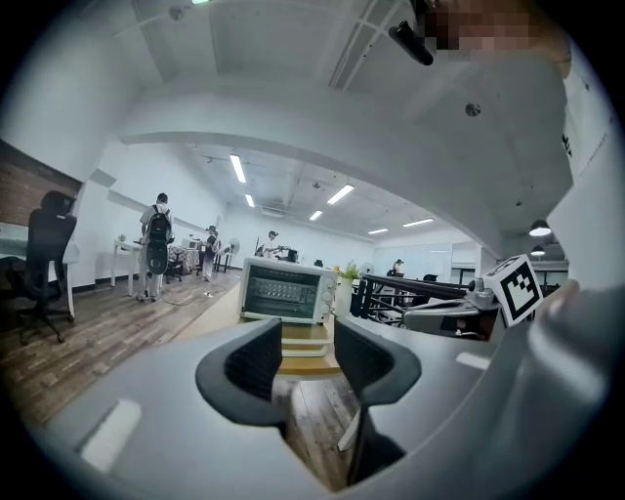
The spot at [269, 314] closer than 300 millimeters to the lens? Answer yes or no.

No.

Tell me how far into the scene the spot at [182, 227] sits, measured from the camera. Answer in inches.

Relative to the camera, the spot at [182, 227] sits at a depth of 129.2 inches.

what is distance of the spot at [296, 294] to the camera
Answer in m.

The distance between the lens and the spot at [296, 294] is 0.724 meters.

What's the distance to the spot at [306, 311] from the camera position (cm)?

The distance from the camera to the spot at [306, 311] is 69.9 centimeters.

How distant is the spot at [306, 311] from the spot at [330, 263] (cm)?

Measured in 3D, the distance from the spot at [330, 263] to the spot at [306, 311] is 547.2 centimeters.

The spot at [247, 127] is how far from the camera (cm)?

In this image, the depth of the spot at [247, 127] is roughly 118.7 centimeters.

